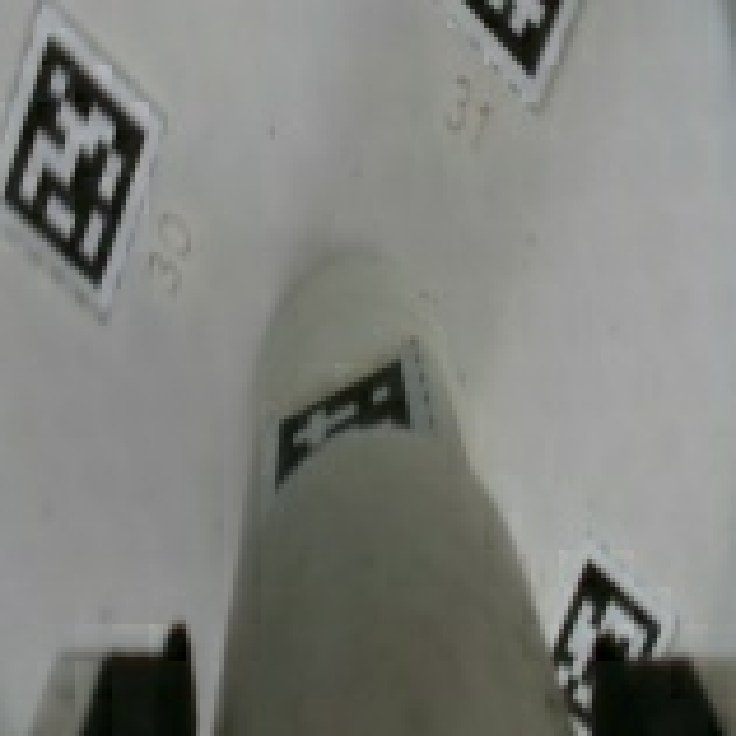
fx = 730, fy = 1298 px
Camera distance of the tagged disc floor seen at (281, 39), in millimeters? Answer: Approx. 138 millimeters.
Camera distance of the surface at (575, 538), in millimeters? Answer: Approx. 161 millimeters.
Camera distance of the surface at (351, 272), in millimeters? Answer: Approx. 143 millimeters.
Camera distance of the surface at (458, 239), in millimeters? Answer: Approx. 148 millimeters.
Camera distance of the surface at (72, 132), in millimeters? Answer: Approx. 136 millimeters.
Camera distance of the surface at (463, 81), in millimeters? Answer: Approx. 143 millimeters.
